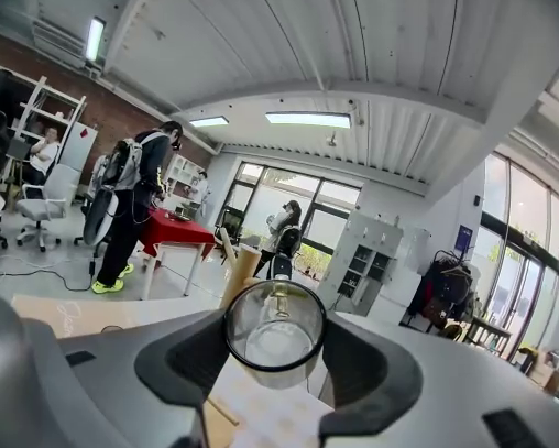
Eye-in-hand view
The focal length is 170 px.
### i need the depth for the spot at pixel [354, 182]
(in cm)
Around 323.5 centimeters.

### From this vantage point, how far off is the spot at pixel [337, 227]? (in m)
It's 3.407 meters away.

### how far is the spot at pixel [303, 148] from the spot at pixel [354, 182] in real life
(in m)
~1.320 meters

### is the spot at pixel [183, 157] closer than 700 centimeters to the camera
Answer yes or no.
Yes.

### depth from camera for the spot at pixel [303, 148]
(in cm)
Roughly 345.7 centimeters.

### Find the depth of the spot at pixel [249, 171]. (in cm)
The camera is 468.8 centimeters from the spot at pixel [249, 171].

